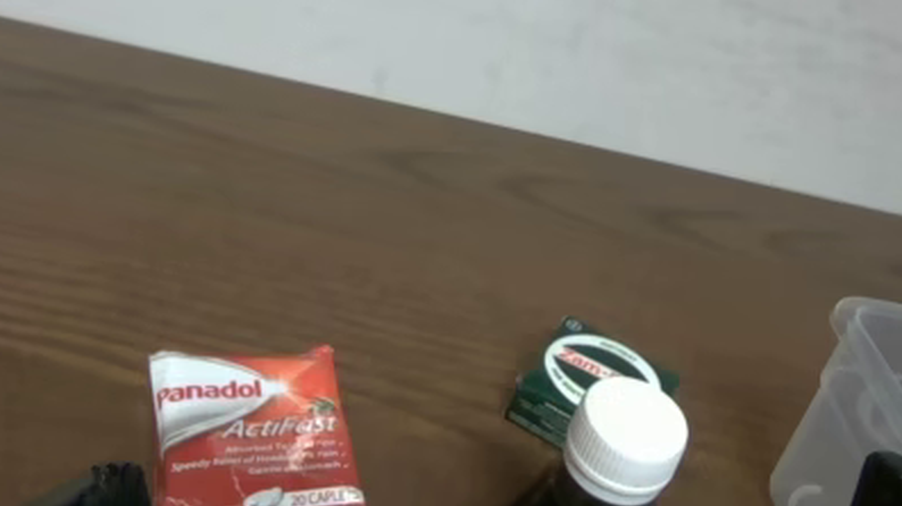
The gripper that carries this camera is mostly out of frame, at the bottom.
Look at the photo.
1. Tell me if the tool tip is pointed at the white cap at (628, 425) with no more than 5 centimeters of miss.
nope
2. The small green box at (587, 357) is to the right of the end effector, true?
yep
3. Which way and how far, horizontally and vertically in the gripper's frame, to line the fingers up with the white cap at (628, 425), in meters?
The in-plane displacement from the gripper axis to the white cap at (628, 425) amounts to 0.038 meters to the right and 0.058 meters down.
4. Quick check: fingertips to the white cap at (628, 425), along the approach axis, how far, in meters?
Looks like 0.082 meters.
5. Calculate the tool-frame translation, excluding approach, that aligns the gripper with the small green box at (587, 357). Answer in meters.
Shift 0.048 meters to the right and 0.133 meters down.
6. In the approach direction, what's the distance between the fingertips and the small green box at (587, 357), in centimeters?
About 21.8 centimeters.
